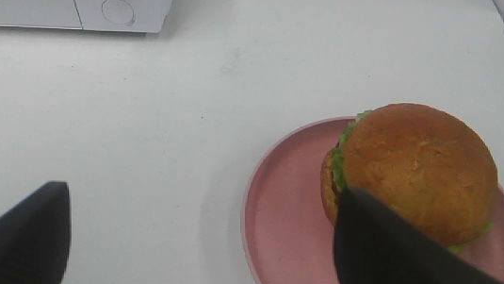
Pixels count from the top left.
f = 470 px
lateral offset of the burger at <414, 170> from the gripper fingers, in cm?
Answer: Right 13.4 cm.
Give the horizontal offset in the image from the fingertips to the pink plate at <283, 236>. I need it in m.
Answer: Right 0.065 m.
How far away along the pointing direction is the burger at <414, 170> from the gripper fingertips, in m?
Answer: About 0.158 m.
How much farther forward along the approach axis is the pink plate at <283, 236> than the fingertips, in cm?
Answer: About 20.8 cm.
